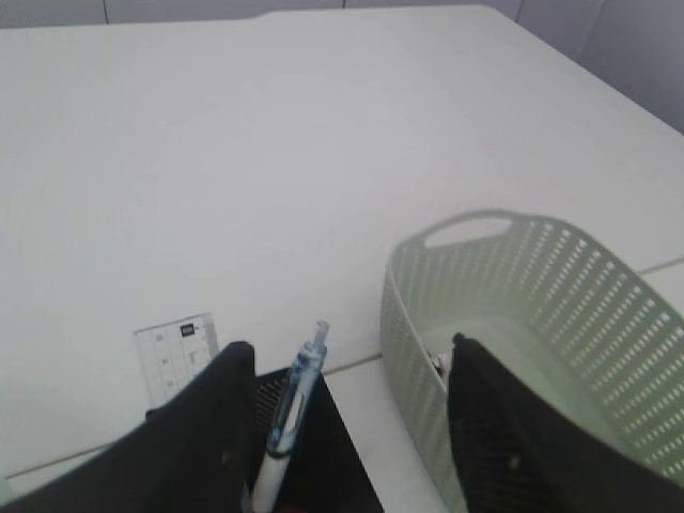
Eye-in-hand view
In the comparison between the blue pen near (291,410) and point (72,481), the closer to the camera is point (72,481).
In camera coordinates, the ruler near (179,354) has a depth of 20 cm.
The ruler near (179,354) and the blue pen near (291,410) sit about 5 cm from each other.
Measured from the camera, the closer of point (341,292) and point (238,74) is point (341,292).
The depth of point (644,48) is 81 cm.
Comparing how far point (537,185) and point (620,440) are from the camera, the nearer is point (620,440).
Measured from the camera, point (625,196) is 54 cm away.
